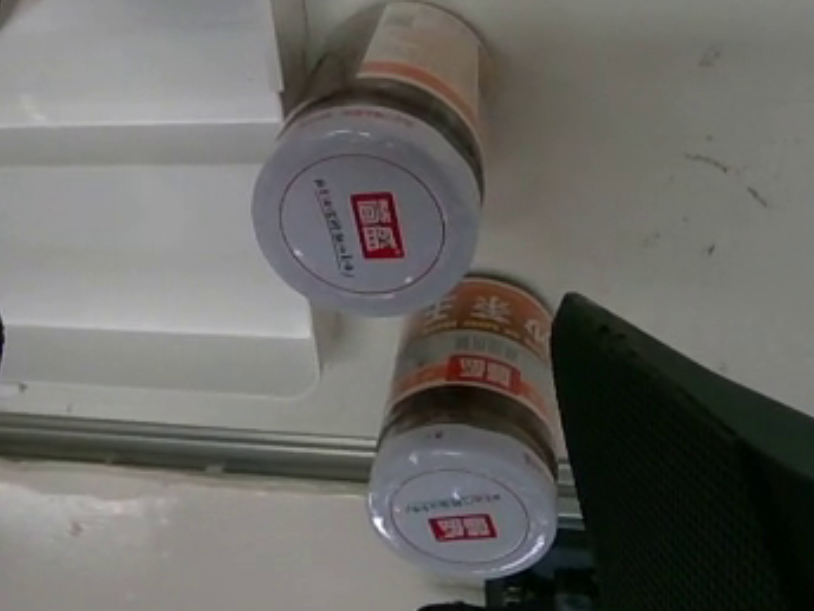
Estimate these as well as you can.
Ignoring sideways offset, the white tray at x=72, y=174 is ahead of the fingertips along the tool axis by 0.163 meters.
To line up with the white tray, the gripper must shift left.
